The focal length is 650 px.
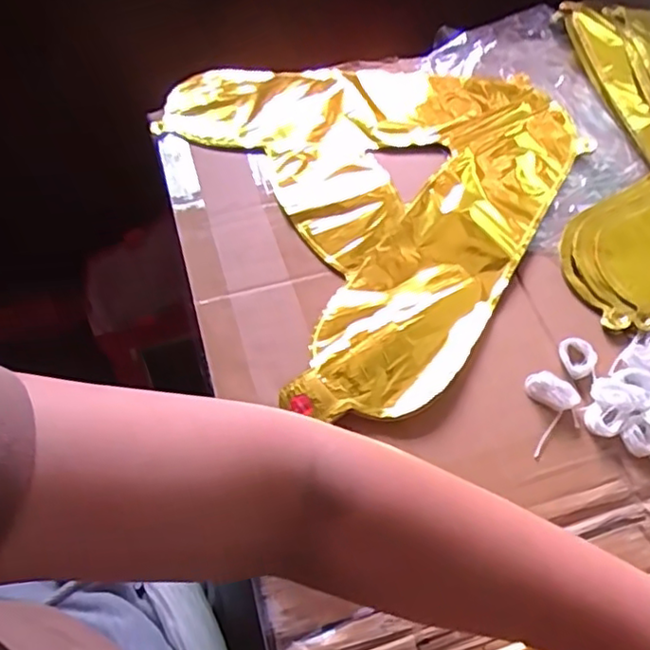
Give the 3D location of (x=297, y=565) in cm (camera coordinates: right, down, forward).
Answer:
(-1.3, 10.9, 29.2)

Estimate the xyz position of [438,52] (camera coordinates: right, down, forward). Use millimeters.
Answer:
(120, -288, 683)

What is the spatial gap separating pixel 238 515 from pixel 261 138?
0.44 meters

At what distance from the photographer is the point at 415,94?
69.2cm

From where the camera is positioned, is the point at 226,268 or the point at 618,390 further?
the point at 226,268

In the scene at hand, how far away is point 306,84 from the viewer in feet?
2.13

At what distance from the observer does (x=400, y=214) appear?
551 mm

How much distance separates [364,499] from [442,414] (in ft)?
0.58

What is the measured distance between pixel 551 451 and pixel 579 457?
19mm

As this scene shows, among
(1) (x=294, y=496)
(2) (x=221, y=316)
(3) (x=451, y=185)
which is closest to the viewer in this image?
(1) (x=294, y=496)

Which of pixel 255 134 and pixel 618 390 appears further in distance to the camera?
pixel 255 134

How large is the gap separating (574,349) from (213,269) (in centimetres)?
28.7

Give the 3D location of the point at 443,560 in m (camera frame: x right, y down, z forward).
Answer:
(0.052, 0.102, 0.280)

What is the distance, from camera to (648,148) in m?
0.61

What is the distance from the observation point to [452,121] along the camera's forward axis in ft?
2.04

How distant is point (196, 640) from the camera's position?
1.700 feet

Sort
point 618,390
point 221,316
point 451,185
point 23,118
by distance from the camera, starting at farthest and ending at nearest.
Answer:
1. point 23,118
2. point 451,185
3. point 221,316
4. point 618,390

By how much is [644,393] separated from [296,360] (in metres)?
0.25

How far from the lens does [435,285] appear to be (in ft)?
1.67

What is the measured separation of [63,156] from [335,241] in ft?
1.64

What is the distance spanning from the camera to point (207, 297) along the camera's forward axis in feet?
1.69

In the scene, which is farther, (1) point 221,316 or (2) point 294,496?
(1) point 221,316

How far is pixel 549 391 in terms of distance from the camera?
0.46 meters
